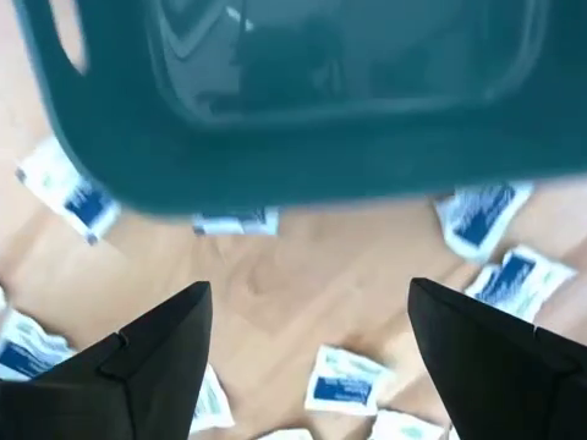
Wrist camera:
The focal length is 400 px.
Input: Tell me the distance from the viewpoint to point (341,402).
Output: I'd say 0.255 meters.
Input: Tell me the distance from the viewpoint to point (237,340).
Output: I'd say 0.234 meters.
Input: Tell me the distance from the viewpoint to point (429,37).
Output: I'd say 0.181 meters.
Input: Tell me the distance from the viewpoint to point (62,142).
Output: I'd say 0.107 meters.
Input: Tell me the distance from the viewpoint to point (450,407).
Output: I'd say 0.088 meters.
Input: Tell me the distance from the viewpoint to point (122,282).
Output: I'd say 0.214 meters.
